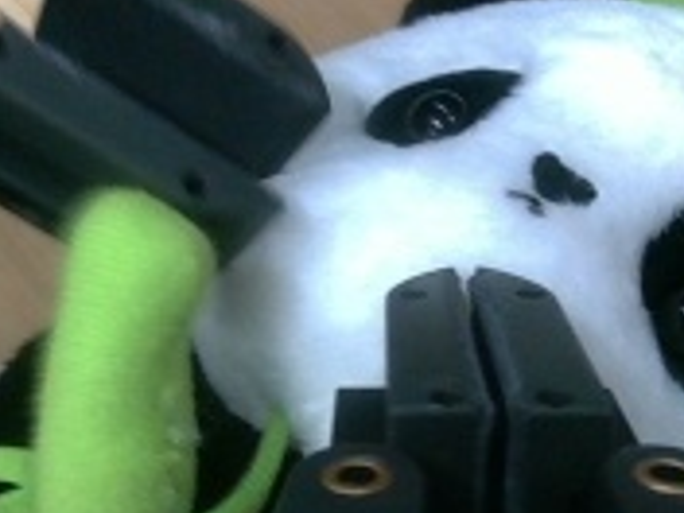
1. What's the camera depth reading for pixel <410, 192>? Report lengths in cm. Digits only.
11.6
2. camera distance: pixel <437, 468> less than pixel <141, 145>? (Y/N)
Y.
3. So which is further, pixel <83, 468> or pixel <476, 487>?
pixel <83, 468>
4. Estimate the camera's range to pixel <102, 192>. Report lengths in cm. Digits only.
10.2
5. How much is the distance from pixel <437, 468> to pixel <83, 468>? Report lengths in cm. Digits only.
4.6
6. What's the depth of pixel <118, 250> in this frame? Report lengths in cm. Digits only.
9.6
